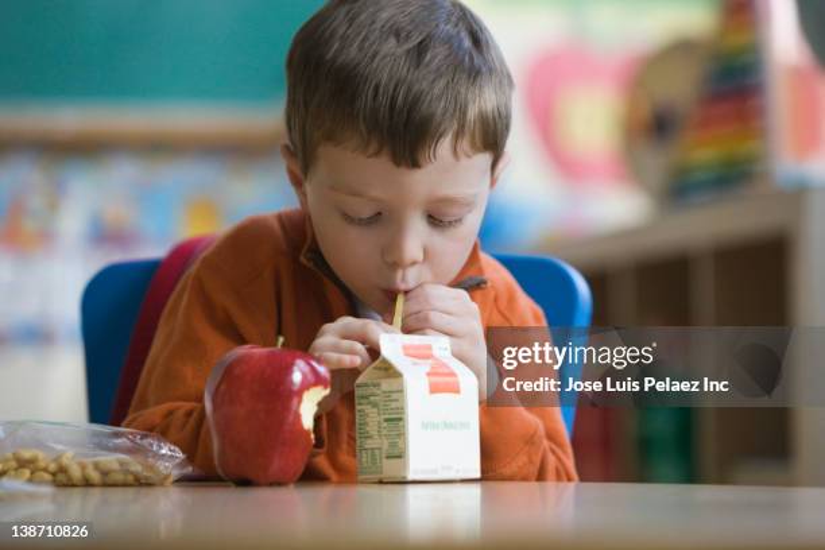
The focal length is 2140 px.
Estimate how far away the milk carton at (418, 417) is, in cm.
127.0
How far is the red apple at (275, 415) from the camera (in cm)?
124.5
